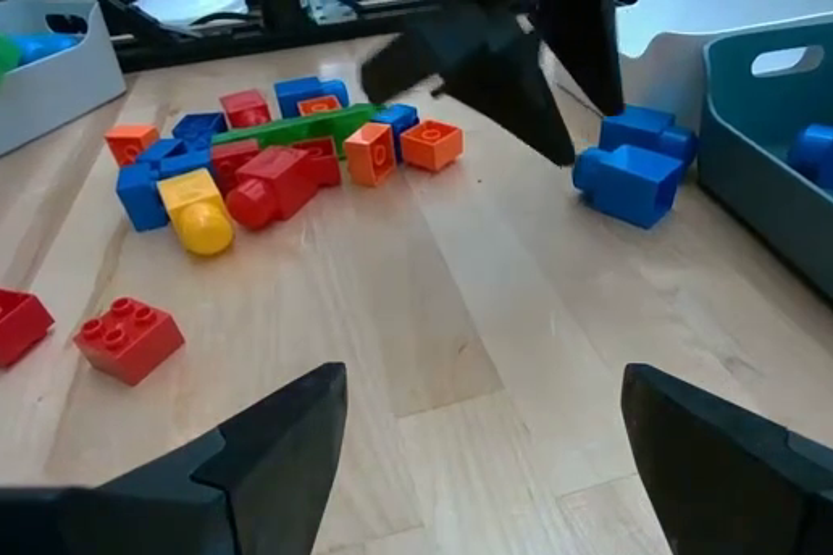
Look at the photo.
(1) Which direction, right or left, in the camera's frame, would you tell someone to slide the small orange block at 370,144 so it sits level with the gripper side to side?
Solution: right
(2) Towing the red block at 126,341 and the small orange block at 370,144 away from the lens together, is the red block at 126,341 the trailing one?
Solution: yes
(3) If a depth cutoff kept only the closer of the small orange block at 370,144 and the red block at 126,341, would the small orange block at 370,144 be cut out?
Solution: yes
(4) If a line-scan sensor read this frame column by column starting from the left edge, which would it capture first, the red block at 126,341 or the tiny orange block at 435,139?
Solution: the red block
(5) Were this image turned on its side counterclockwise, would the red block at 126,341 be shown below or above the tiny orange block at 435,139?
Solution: below
